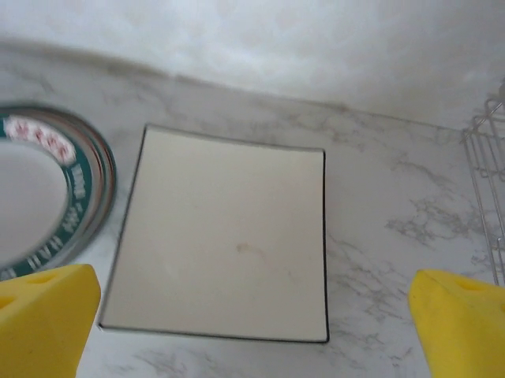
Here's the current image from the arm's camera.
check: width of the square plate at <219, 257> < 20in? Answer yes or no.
yes
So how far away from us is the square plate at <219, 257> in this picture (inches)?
Its depth is about 13.0in.
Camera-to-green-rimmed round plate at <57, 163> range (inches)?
The camera is 12.2in from the green-rimmed round plate at <57, 163>.
